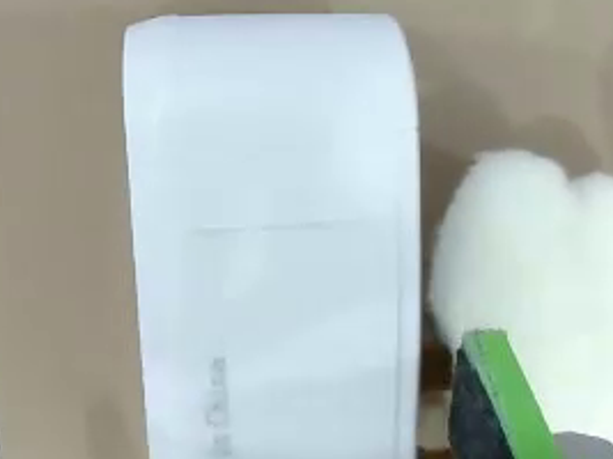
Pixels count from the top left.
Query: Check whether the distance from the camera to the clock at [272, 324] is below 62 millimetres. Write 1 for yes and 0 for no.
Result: 0
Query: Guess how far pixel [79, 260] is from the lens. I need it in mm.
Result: Depth: 199 millimetres.
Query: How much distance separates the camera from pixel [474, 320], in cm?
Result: The camera is 18.0 centimetres from pixel [474, 320].
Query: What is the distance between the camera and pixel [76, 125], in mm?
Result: The depth is 191 millimetres.
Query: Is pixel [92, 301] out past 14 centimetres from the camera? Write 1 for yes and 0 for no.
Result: 1
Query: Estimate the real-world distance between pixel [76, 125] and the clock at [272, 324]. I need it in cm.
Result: Approximately 8.4 centimetres.
